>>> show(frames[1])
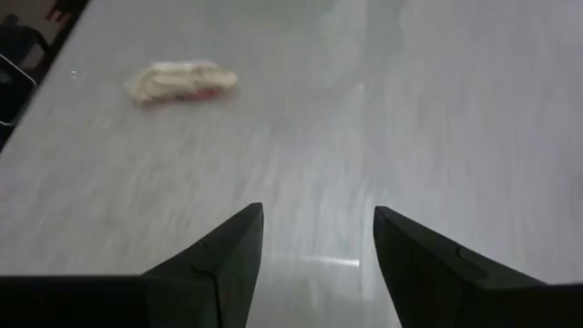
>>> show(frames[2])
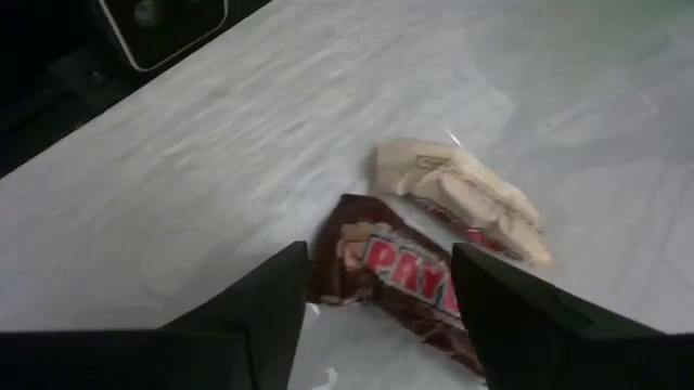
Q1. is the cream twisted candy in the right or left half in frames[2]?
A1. right

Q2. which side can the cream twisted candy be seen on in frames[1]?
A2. left

